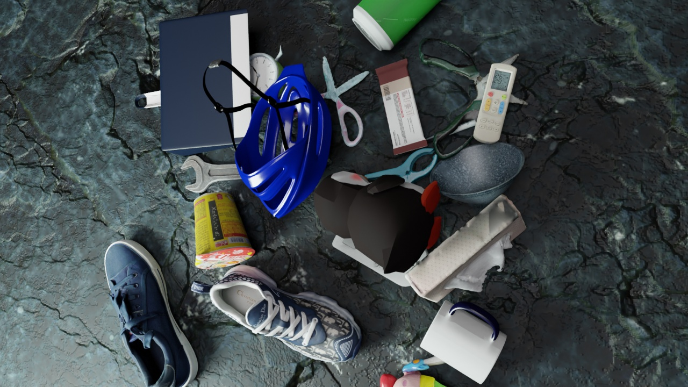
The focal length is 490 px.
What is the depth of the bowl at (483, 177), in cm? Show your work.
Edge pixels: (440, 192), (521, 150)
Physical size across the line of sight: about 13.5 cm
Size in the image = sqrt((521 - 440)^2 + (192 - 150)^2) = 91 px
Depth = focal length * physical size / size in the image = 490 * 13.5 / 91 = 72.7 cm
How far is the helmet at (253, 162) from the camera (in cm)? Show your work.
Edge pixels: (214, 60), (280, 218)
Physical size across the line of sight: about 26.0 cm
Size in the image = sqrt((280 - 214)^2 + (218 - 60)^2) = 171 px
Depth = focal length * physical size / size in the image = 490 * 26.0 / 171 = 74.5 cm
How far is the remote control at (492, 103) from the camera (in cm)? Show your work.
Edge pixels: (505, 63), (484, 143)
Physical size across the line of sight: about 12.4 cm
Size in the image = sqrt((505 - 484)^2 + (143 - 63)^2) = 83 px
Depth = focal length * physical size / size in the image = 490 * 12.4 / 83 = 73.2 cm
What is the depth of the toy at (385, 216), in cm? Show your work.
Edge pixels: (318, 217), (440, 217)
Physical size across the line of sight: about 17.9 cm
Size in the image = 440 - 318 = 122 px
Depth = focal length * physical size / size in the image = 490 * 17.9 / 122 = 71.9 cm
